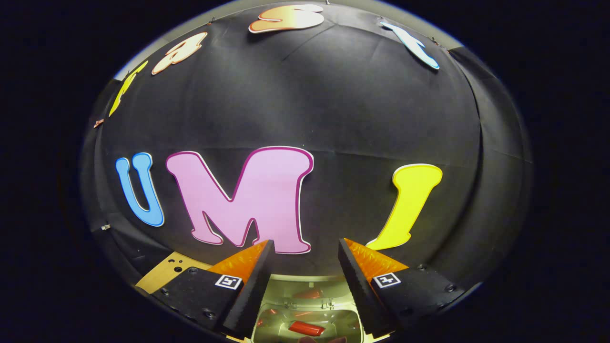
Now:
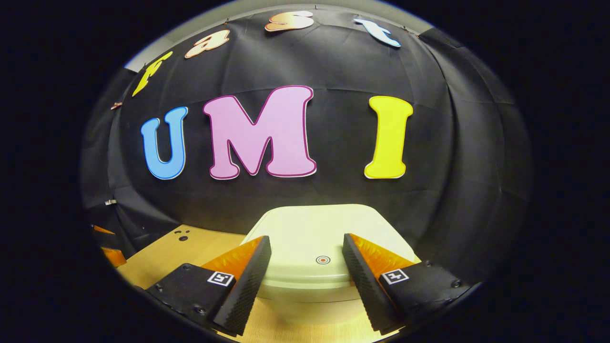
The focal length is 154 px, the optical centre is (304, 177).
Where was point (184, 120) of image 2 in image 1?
[151, 171]
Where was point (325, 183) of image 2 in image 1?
[319, 257]
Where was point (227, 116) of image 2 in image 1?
[195, 183]
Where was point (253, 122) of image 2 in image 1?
[229, 197]
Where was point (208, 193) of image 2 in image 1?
[195, 245]
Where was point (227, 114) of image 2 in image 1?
[194, 179]
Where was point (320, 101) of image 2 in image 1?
[324, 171]
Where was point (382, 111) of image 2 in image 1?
[406, 187]
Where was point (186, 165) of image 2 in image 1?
[166, 220]
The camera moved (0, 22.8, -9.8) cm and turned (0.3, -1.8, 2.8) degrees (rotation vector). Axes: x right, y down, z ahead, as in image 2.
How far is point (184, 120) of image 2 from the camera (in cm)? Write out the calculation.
Same point in image 1: (151, 171)
Lens distortion: too large to triangulate
Depth ≈ 36.5 cm
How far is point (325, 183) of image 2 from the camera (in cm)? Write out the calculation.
Same point in image 1: (319, 257)
Lens distortion: too large to triangulate
Depth ≈ 45.7 cm
